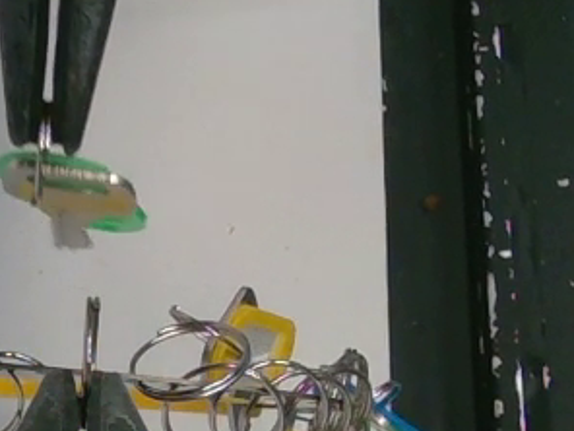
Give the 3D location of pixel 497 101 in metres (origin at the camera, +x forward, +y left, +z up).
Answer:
(0.402, -0.088, 0.049)

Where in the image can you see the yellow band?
(260,338)

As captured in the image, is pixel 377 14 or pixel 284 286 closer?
pixel 284 286

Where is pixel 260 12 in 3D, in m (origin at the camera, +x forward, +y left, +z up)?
(0.435, 0.015, 0.101)

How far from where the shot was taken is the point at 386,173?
1.342 ft

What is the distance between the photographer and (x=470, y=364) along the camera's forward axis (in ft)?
1.225

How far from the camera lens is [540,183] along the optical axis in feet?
1.272

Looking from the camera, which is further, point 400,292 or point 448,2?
point 448,2

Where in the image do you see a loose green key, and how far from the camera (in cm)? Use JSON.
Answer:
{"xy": [72, 191], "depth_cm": 14.5}

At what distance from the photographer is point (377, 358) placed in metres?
0.374

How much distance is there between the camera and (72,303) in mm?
395

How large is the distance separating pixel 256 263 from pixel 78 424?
0.278 m

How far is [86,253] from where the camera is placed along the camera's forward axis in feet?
1.321

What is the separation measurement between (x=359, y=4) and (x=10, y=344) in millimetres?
236

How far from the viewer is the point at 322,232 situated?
39.5 centimetres

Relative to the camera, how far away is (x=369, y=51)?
42.1 cm

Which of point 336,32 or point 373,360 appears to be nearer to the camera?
point 373,360

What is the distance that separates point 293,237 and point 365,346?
0.059 meters
